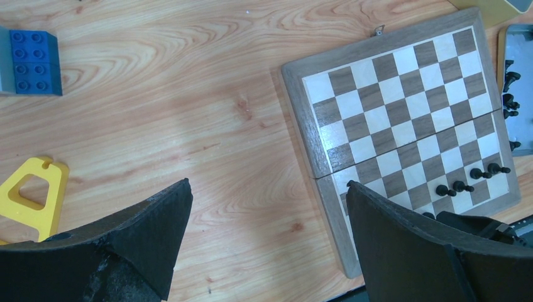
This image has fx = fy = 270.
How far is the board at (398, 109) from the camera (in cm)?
35.7
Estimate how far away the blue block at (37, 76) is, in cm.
27.9
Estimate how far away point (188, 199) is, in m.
0.14
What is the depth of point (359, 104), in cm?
33.9
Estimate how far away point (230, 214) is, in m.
0.34
